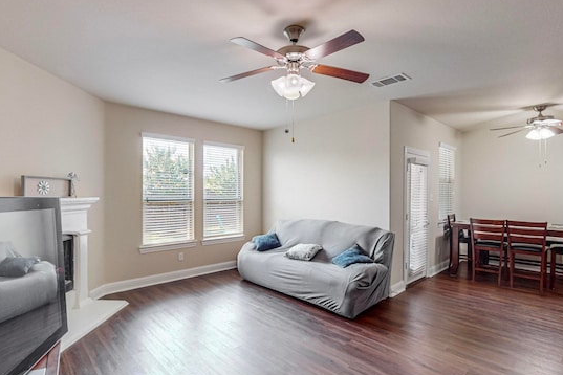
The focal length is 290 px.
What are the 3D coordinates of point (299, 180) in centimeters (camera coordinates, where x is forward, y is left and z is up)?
(515, -30, 11)

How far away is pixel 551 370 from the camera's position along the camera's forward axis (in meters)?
2.40

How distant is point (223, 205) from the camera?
5213 millimetres

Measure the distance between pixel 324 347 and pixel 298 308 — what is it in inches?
35.8

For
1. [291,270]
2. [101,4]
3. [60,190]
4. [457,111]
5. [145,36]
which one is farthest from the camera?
[457,111]

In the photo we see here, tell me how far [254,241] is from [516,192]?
16.5ft

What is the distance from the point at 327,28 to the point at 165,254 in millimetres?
3802

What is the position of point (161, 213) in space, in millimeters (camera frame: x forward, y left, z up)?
(4399, 1886, -407)

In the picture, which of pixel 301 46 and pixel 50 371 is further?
pixel 301 46

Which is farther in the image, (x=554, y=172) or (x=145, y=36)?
(x=554, y=172)

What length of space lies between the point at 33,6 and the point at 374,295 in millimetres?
4154

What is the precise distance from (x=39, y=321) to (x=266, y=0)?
2.22m

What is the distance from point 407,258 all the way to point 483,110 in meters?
2.61

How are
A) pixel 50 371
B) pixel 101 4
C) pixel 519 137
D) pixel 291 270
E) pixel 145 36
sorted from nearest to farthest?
pixel 50 371
pixel 101 4
pixel 145 36
pixel 291 270
pixel 519 137

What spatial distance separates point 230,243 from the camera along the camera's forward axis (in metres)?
5.27

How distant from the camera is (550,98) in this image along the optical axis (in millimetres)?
4133

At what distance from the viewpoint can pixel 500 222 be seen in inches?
181

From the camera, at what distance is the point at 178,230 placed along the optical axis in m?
4.60

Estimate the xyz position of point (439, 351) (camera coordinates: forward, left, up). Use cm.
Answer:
(263, -140, -147)

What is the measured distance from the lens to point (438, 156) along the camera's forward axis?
529cm

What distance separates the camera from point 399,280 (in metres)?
4.21

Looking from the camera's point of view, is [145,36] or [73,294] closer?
[145,36]

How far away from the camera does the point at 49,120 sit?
9.56ft
